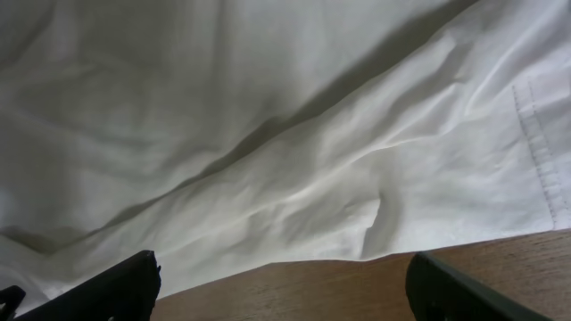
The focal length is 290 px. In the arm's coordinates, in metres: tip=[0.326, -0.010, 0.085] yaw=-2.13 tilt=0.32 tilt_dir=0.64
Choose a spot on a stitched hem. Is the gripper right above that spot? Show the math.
Stitched hem: pixel (535, 142)
Spot straight below the gripper: (328, 172)
Gap right in the picture ≈ 0.101 m
Gap up in the picture ≈ 0.027 m
Picture right, in the arm's axes = (cos(yaw), sin(yaw)) = (cos(-2.13), sin(-2.13)) = (-0.531, -0.848)
Picture up, in the arm's axes = (-sin(yaw), cos(yaw)) = (0.848, -0.531)
Move = gap right × picture right + gap up × picture up = 0.101 × (-0.531, -0.848) + 0.027 × (0.848, -0.531) = (-0.031, -0.100) m
Goal = tip + move = (0.326, -0.010) + (-0.031, -0.100) = (0.295, -0.110) m
Length of the move = √((-0.031)² + (-0.100)²) = 0.105 m
Lined up (within 0.02 m)? 0.105 ≥ 0.02, so no
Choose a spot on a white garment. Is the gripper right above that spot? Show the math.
White garment: pixel (294, 169)
Spot straight below the gripper: (328, 172)
Gap right in the picture ≈ -0.021 m
Gap up in the picture ≈ -0.002 m
Picture right, in the arm's axes = (cos(yaw), sin(yaw)) = (cos(-2.13), sin(-2.13)) = (-0.531, -0.848)
Picture up, in the arm's axes = (-sin(yaw), cos(yaw)) = (0.848, -0.531)
Move = gap right × picture right + gap up × picture up = -0.021 × (-0.531, -0.848) + (-0.002) × (0.848, -0.531) = (0.009, 0.019) m
Goal = tip + move = (0.326, -0.010) + (0.009, 0.019) = (0.335, 0.009) m
Length of the move = √(0.009² + 0.019²) = 0.021 m
Lined up (within 0.02 m)? 0.021 ≥ 0.02, so no
